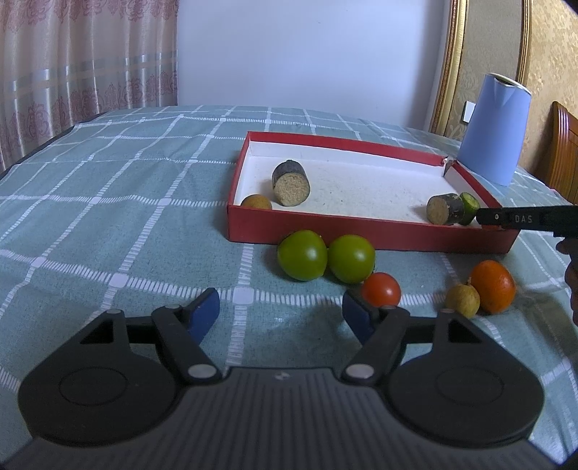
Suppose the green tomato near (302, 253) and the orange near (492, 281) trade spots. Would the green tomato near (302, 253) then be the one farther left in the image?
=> no
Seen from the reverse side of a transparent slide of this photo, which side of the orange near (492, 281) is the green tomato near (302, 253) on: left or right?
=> right
